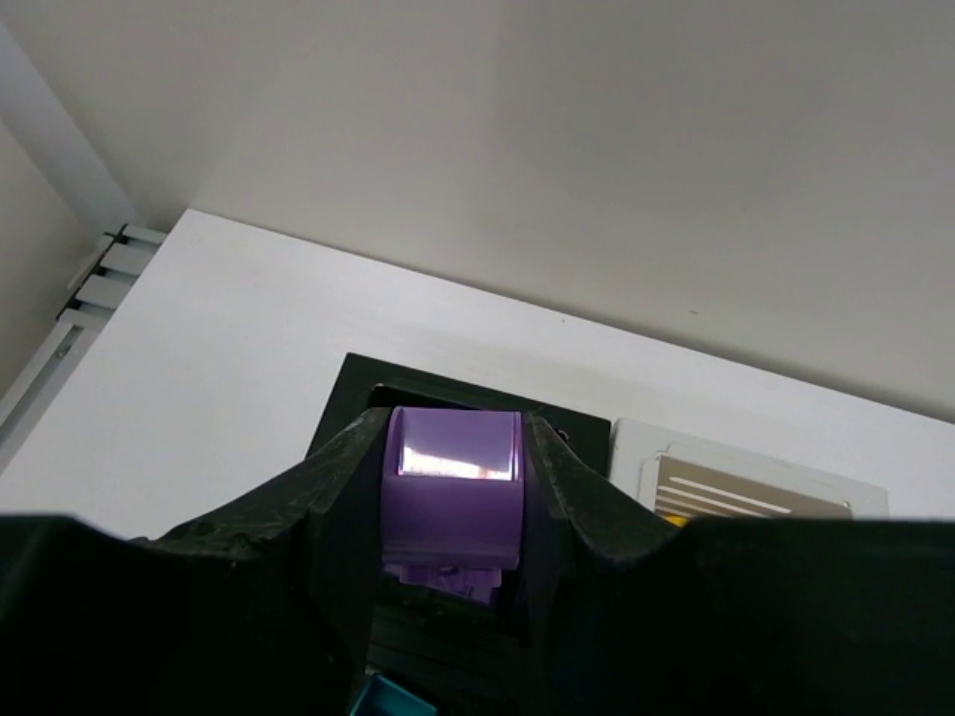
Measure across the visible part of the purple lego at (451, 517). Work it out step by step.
Physical span ≈ 4.4 cm
Edges: (448, 591), (456, 409)
Span in the image = √((456 - 448)² + (591 - 409)²) = 182 px
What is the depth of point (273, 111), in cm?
32.0
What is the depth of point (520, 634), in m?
0.186
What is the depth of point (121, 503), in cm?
31.8
